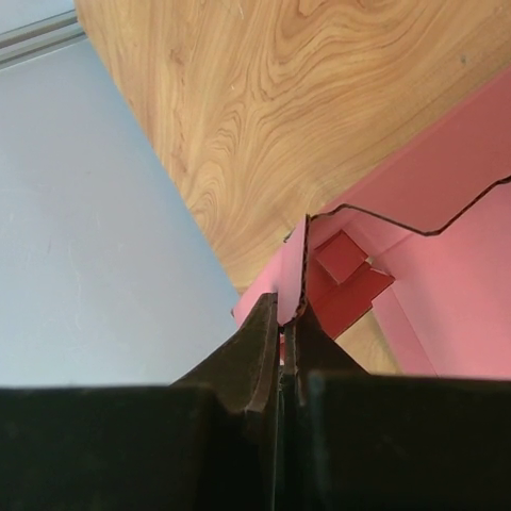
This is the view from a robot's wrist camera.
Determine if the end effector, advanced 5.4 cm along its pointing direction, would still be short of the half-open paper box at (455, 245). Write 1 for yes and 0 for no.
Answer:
0
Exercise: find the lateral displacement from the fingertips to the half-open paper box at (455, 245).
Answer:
7.5 cm right.
